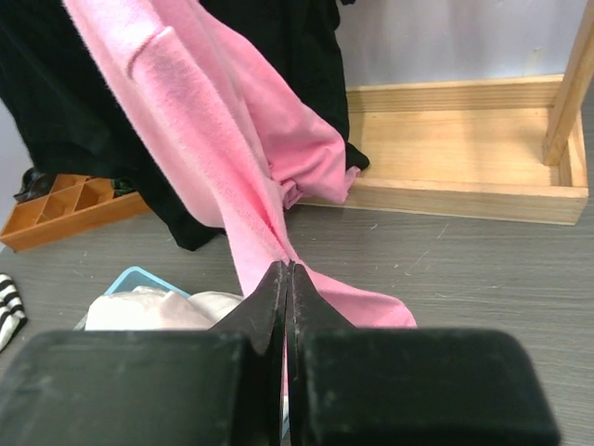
Operator: Determine whether the surface at (569, 81) is positioned farther from the camera than the surface at (537, 168).
(A) Yes
(B) No
Robot: B
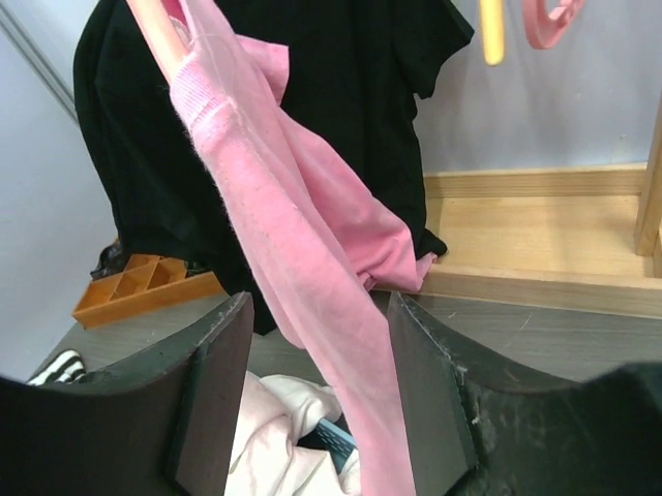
Operator: Determine whether the surface at (456, 230) is positioned farther from the camera than the surface at (85, 189).
(A) No
(B) Yes
Robot: A
